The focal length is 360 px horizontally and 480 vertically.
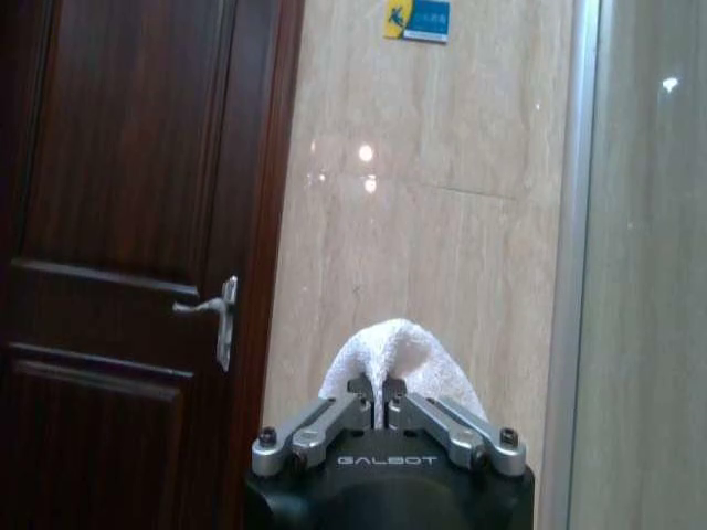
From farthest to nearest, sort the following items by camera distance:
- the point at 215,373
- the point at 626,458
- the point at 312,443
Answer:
the point at 215,373
the point at 626,458
the point at 312,443

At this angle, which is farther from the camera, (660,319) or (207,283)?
(207,283)

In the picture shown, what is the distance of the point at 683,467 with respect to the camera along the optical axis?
1.972 feet

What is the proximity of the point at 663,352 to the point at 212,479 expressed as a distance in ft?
2.830

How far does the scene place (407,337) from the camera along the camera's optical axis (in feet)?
0.761

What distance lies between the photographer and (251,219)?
65.9 cm

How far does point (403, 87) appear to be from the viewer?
26.00 inches

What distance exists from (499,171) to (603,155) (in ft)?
0.560

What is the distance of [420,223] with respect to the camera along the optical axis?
2.127ft

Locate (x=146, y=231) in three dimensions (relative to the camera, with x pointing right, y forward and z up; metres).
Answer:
(-0.467, 0.776, 0.064)

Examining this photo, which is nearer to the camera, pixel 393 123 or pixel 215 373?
pixel 393 123

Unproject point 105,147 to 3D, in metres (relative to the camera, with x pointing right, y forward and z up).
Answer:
(-0.568, 0.789, 0.206)

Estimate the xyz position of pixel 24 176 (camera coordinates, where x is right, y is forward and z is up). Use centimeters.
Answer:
(-75.0, 79.0, 15.8)

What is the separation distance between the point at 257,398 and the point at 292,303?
0.139m

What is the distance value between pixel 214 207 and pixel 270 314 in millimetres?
261

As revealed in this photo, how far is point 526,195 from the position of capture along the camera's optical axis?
2.097 ft

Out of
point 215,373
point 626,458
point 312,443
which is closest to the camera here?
point 312,443

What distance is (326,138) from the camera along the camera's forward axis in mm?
665

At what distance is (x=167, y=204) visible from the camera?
0.777 m

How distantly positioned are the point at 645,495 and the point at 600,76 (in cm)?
53.8

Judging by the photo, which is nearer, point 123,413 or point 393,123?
point 393,123

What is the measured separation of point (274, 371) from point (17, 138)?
726mm

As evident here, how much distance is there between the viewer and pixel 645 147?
618 millimetres
